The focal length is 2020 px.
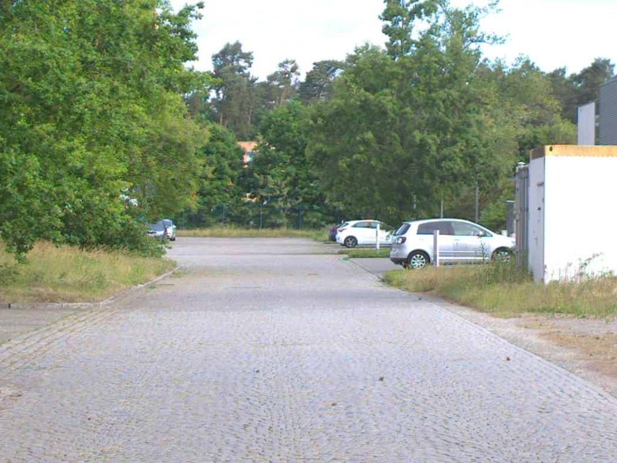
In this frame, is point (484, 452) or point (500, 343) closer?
point (484, 452)

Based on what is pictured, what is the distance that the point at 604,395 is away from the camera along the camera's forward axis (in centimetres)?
1746

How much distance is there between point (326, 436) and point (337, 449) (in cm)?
79

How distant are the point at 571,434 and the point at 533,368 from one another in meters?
5.94

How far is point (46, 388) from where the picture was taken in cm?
1804

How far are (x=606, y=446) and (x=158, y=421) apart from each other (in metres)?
3.49

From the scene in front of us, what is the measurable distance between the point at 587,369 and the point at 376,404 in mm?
4323

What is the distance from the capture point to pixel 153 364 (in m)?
20.9

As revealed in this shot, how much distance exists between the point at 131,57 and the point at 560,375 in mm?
17722

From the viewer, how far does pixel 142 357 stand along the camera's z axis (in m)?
21.8

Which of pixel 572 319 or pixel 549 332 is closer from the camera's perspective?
pixel 549 332

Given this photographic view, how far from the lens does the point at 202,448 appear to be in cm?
1334

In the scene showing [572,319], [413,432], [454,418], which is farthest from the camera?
[572,319]

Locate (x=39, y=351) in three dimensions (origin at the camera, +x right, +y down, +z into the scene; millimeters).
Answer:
(-3076, 1362, 22975)

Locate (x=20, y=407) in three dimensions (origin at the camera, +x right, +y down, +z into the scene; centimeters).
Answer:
(-231, 140, 1612)

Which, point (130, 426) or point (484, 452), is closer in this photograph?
point (484, 452)

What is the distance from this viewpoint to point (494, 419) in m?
15.3

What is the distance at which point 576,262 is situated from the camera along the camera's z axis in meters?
36.0

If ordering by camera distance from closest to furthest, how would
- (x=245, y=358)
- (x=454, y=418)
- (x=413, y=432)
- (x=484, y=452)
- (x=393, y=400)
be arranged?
(x=484, y=452), (x=413, y=432), (x=454, y=418), (x=393, y=400), (x=245, y=358)

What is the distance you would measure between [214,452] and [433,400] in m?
4.05

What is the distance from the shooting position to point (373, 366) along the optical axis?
66.2 ft

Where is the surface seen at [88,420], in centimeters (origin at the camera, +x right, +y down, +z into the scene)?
(-166, 142, 1520)

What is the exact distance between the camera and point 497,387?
1800 centimetres
